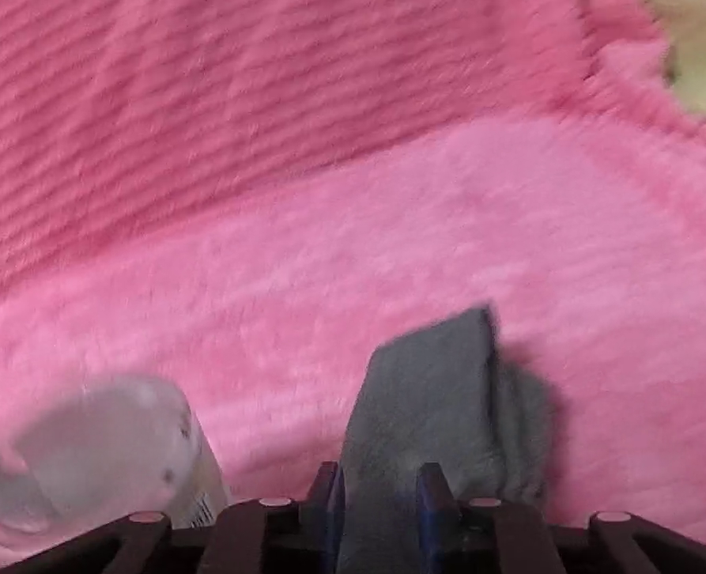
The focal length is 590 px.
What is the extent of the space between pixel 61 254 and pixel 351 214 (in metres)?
0.27

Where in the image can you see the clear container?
(94, 461)

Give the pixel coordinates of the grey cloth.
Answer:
(442, 398)

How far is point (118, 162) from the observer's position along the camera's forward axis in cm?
46.2

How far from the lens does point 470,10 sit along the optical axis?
0.47 m

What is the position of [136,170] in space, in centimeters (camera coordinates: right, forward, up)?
(-18.3, 46.9, 10.1)

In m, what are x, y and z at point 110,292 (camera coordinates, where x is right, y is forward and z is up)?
(-0.196, 0.447, -0.001)

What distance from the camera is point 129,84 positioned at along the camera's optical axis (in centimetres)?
43.7

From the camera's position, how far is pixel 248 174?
0.49 m

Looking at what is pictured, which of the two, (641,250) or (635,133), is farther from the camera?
(635,133)

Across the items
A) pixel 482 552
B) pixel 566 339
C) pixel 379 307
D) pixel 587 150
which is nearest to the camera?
pixel 482 552

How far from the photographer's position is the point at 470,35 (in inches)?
18.93

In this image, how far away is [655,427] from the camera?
196 millimetres

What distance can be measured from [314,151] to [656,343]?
0.34m

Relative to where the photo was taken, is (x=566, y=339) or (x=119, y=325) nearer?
(x=566, y=339)

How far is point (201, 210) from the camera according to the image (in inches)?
19.60

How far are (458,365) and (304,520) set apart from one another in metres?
0.12

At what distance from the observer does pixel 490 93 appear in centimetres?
50.6

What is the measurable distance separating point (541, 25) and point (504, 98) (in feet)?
0.25
